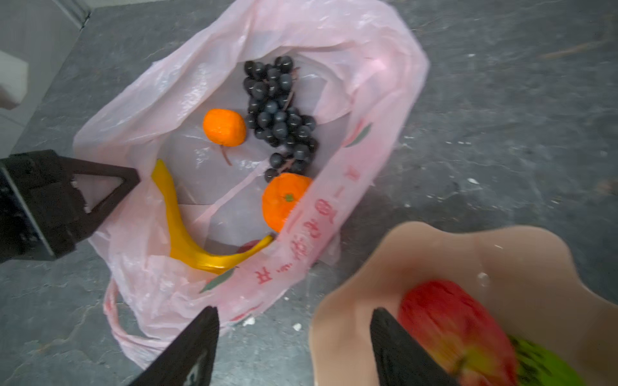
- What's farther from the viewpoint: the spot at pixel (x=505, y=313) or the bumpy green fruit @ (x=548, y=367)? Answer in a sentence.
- Given the spot at pixel (x=505, y=313) and the bumpy green fruit @ (x=548, y=367), the farther one from the lens is the spot at pixel (x=505, y=313).
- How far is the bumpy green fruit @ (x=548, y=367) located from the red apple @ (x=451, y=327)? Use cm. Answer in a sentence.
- A straight line from the bumpy green fruit @ (x=548, y=367) to the red apple @ (x=451, y=327) would be 7.0 centimetres long.
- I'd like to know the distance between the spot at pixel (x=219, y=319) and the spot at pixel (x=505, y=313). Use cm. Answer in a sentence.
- The Euclidean distance from the spot at pixel (x=219, y=319) to the spot at pixel (x=505, y=313) measures 24.6 centimetres.
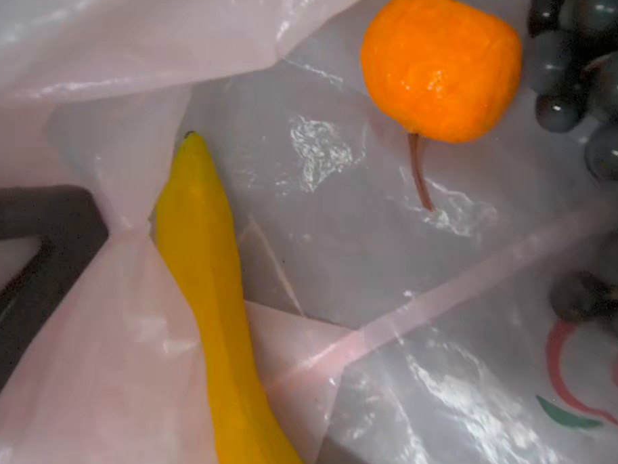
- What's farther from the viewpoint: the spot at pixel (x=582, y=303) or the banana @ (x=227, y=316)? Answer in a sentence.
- Given the spot at pixel (x=582, y=303) and the banana @ (x=227, y=316), the farther one from the lens is the banana @ (x=227, y=316).
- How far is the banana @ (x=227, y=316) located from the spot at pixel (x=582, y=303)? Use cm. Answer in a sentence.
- A straight line from the banana @ (x=227, y=316) to the spot at pixel (x=582, y=303) would be 12.6 centimetres long.
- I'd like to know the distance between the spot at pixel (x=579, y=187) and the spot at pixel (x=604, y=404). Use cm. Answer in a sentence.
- The Euclidean distance from the spot at pixel (x=579, y=187) to the spot at pixel (x=604, y=404) measures 7.5 centimetres.
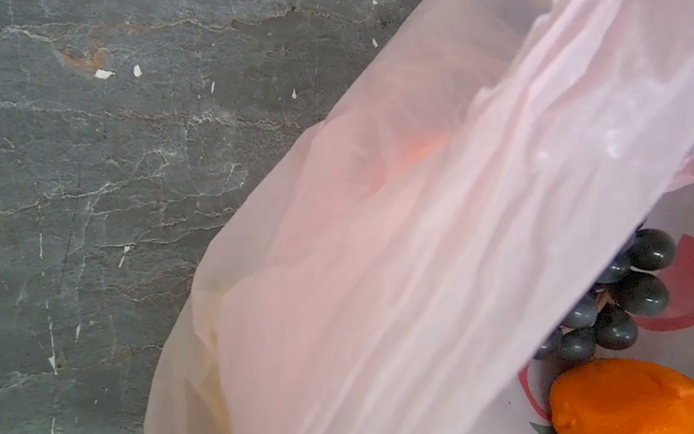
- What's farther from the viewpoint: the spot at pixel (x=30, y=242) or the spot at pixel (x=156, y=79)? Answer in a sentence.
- Given the spot at pixel (x=30, y=242) and the spot at pixel (x=156, y=79), the farther one from the lens is the spot at pixel (x=156, y=79).
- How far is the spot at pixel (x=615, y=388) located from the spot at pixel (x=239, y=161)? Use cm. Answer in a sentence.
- A straight line from the spot at pixel (x=615, y=388) to the spot at pixel (x=239, y=161) would be 18.5 centimetres long.
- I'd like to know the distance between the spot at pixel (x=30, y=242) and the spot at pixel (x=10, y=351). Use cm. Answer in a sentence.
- The Euclidean distance from the spot at pixel (x=30, y=242) to the spot at pixel (x=10, y=351) measures 3.8 centimetres.
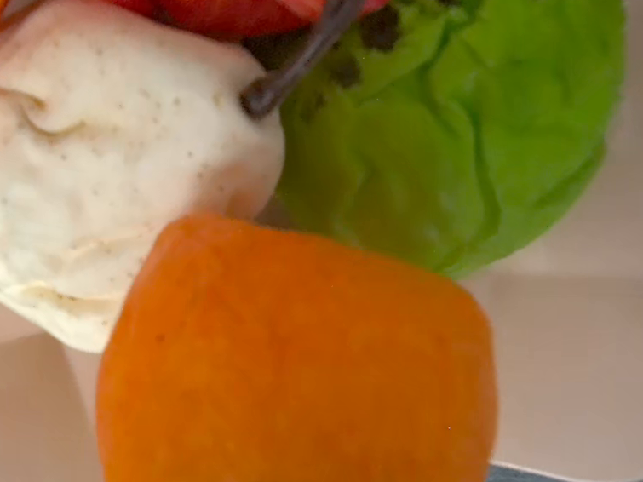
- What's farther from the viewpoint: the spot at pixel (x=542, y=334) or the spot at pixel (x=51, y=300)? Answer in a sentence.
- Given the spot at pixel (x=542, y=334) and the spot at pixel (x=51, y=300), the farther one from the lens is the spot at pixel (x=542, y=334).
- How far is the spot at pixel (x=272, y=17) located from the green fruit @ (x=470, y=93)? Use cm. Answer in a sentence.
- A straight line from the spot at pixel (x=272, y=17) to the green fruit @ (x=470, y=93) would be 3.3 centimetres long.
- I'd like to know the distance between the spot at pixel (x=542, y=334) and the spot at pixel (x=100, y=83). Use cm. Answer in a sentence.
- The Euclidean distance from the spot at pixel (x=542, y=334) to the spot at pixel (x=100, y=83) measures 13.0 centimetres.
